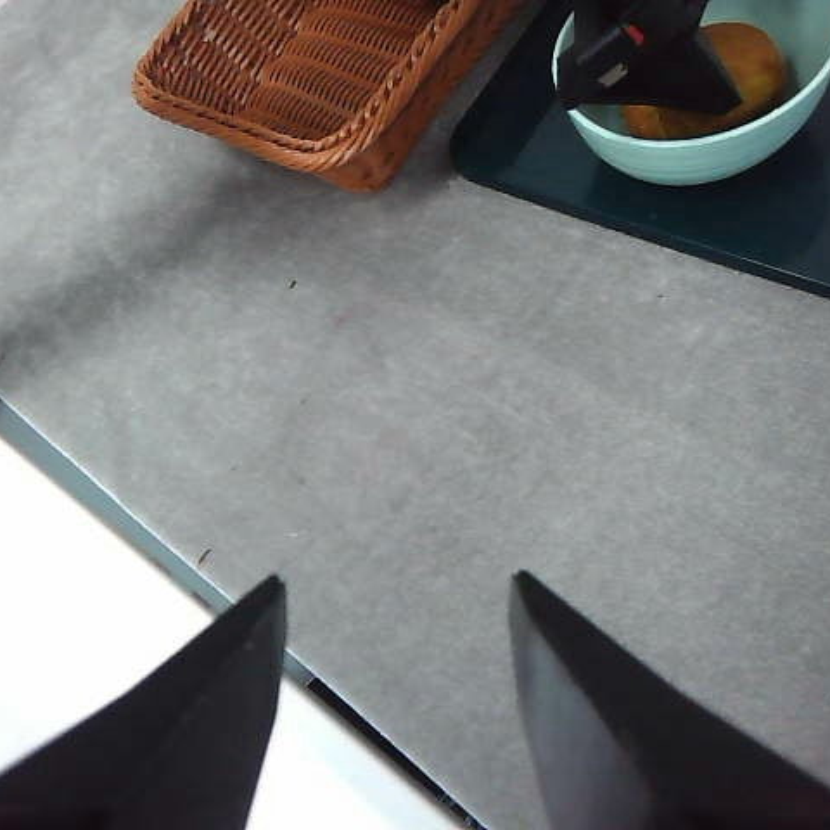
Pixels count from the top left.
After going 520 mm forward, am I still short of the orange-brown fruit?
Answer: No.
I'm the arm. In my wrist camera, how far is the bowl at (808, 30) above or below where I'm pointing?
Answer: Up: 104 mm.
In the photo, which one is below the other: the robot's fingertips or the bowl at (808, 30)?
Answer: The robot's fingertips.
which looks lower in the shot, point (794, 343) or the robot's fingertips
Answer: The robot's fingertips.
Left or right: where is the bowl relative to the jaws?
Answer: Right.
